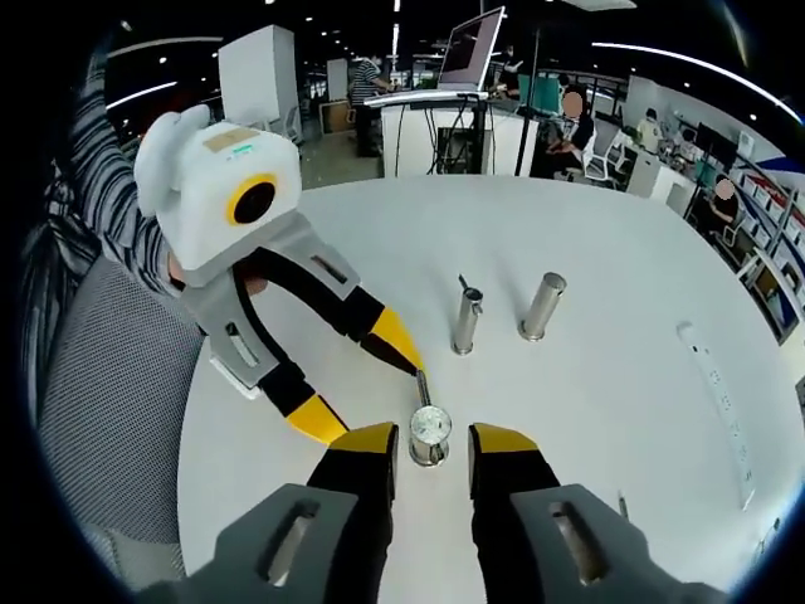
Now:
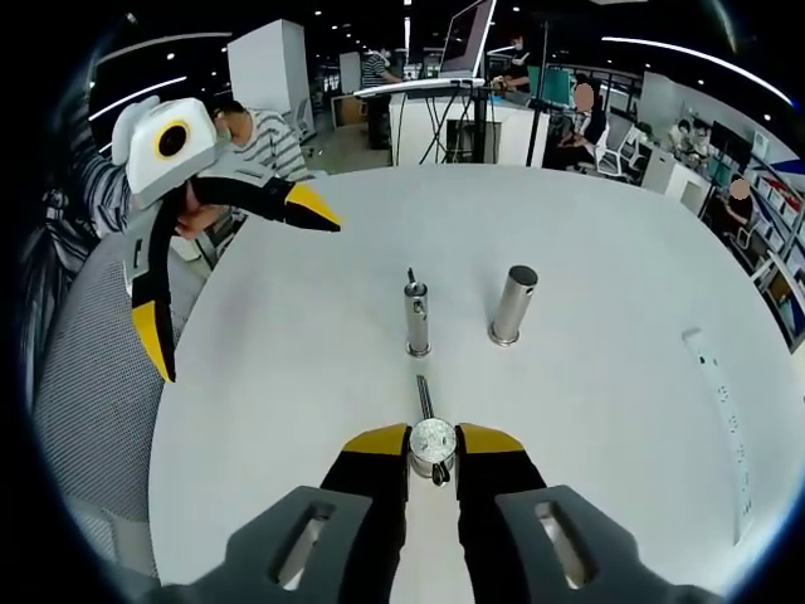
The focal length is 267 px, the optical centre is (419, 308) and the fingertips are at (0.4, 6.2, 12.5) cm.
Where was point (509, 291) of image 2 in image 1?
[542, 293]
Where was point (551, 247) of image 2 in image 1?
[558, 250]
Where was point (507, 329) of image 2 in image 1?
[537, 326]
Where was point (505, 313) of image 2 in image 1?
[536, 313]
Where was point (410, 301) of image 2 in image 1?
[469, 304]
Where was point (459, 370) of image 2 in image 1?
[497, 364]
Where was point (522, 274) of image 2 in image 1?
[554, 280]
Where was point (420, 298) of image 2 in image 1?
[477, 302]
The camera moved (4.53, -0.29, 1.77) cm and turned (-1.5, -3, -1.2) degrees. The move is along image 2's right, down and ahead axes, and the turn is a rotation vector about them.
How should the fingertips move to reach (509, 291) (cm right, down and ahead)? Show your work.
In image 1: (542, 293)
Lens distortion: too large to triangulate
Depth by eye ≈ 16.4 cm
Right of the camera ≈ 5.8 cm
Down from the camera ≈ -1.1 cm
From the fingertips = (right, down, depth) − fingertips = (5.8, -1.1, 16.4) − (0.4, 6.2, 12.5) = (5.4, -7.3, 3.9) cm
Between the fingers? no
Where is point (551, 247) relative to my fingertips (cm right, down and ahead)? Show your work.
In image 1: (558, 250)
Lens distortion: too large to triangulate
Depth by eye ≈ 28.5 cm
Right of the camera ≈ 15.8 cm
Down from the camera ≈ -7.4 cm
From the fingertips = (right, down, depth) − fingertips = (15.8, -7.4, 28.5) − (0.4, 6.2, 12.5) = (15.4, -13.6, 16.0) cm
Between the fingers? no
